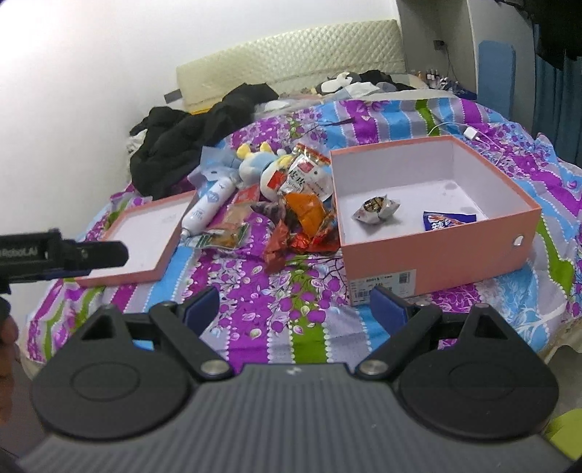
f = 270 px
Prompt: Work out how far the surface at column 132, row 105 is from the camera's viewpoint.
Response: 188 centimetres

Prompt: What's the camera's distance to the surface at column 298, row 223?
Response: 56 centimetres

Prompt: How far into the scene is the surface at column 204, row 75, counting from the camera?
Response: 186 centimetres

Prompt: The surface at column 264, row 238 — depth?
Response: 58 centimetres

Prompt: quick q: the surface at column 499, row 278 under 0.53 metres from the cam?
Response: Yes

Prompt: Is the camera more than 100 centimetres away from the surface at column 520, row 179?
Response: No

